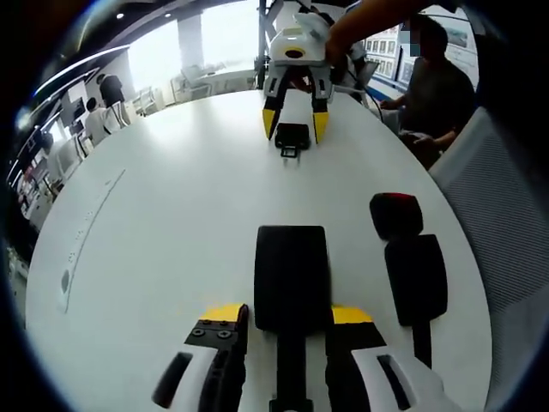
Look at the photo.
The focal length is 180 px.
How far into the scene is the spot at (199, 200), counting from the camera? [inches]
7.7 in from the camera.
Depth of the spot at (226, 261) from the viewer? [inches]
Around 5.9 in.
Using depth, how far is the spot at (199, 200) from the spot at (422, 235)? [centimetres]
Somewhere around 23.4 cm.
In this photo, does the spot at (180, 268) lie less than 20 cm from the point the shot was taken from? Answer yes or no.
Yes.
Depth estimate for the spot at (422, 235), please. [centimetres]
The spot at (422, 235) sits about 12.6 cm away.
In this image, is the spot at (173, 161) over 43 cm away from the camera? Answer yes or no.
No.
